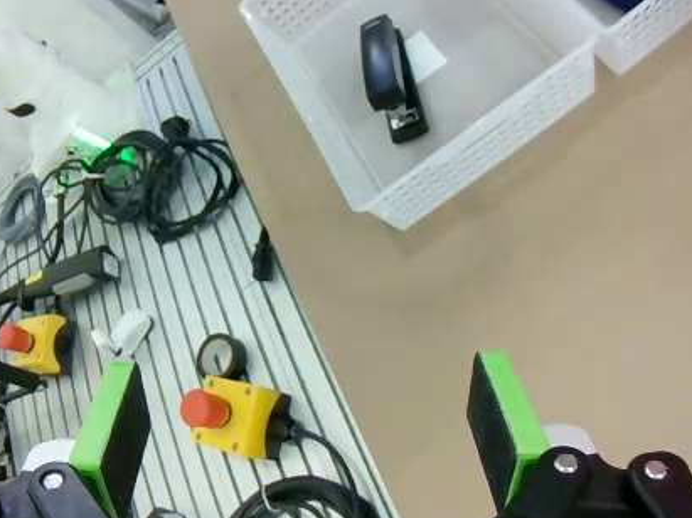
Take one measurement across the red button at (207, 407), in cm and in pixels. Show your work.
Real size ≈ 4.8 cm
Opposite edges: (180, 407), (229, 407)
Size in the image = 229 - 180 = 49 px
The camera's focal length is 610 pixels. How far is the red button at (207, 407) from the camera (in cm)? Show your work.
Depth = focal length · real size / size in the image = 610 · 4.8 / 49 = 59.8 cm
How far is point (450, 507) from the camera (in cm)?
37.4
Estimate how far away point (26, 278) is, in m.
0.868
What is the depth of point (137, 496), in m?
0.672
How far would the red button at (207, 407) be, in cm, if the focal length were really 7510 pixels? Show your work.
Depth = focal length · real size / size in the image = 7510 · 4.8 / 49 = 735.7 cm
